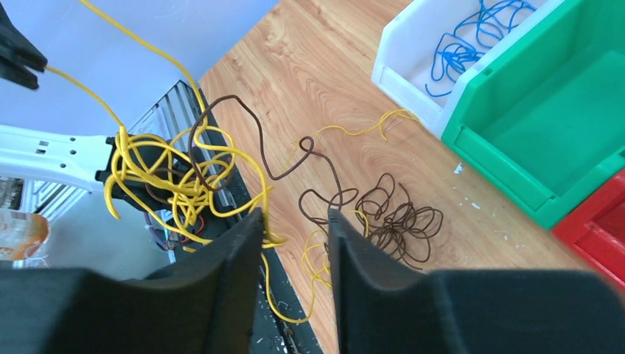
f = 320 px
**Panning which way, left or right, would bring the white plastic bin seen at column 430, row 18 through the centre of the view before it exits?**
right

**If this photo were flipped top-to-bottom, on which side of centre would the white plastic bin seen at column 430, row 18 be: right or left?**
right

